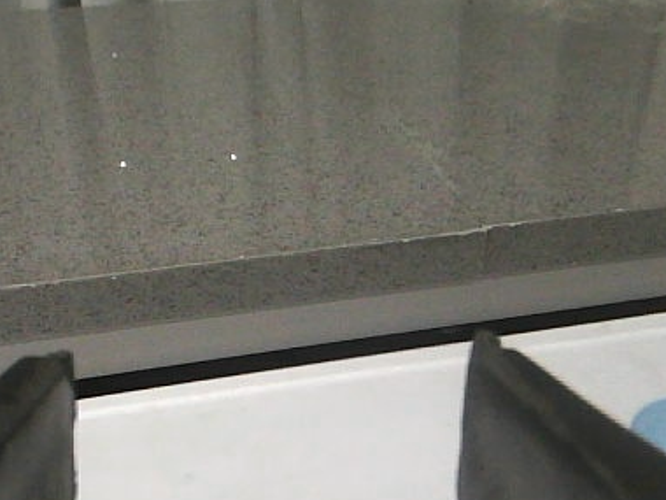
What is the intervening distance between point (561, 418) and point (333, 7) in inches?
38.49

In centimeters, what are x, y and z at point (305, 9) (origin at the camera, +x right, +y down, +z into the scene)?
(-3.2, -28.7, 101.6)

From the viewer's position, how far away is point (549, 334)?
0.642 meters

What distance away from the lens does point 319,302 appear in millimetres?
579

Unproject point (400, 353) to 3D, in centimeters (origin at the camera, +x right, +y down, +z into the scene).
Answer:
(4.7, 7.3, 61.6)

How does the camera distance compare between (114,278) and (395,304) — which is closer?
(114,278)

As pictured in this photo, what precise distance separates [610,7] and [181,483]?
2.574 ft

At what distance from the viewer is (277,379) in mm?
585

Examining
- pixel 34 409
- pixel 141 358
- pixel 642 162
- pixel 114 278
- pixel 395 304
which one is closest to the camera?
pixel 34 409

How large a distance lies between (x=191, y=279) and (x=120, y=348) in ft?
0.219

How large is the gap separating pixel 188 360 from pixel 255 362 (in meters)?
0.047

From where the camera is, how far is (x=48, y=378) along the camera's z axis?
0.105m

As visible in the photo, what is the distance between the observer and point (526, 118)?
2.418 ft

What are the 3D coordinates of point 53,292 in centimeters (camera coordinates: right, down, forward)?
(-17.0, 2.6, 51.6)

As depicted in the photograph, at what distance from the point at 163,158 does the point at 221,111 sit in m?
0.101

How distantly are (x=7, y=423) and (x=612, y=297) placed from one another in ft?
2.019

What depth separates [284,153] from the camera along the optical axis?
0.670 metres

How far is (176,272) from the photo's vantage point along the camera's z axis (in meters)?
0.531

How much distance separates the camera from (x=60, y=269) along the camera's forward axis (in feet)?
1.718

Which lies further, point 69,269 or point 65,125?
point 65,125

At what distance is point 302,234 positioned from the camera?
0.565 meters

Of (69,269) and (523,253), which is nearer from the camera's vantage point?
(69,269)

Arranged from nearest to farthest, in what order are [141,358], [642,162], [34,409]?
1. [34,409]
2. [141,358]
3. [642,162]
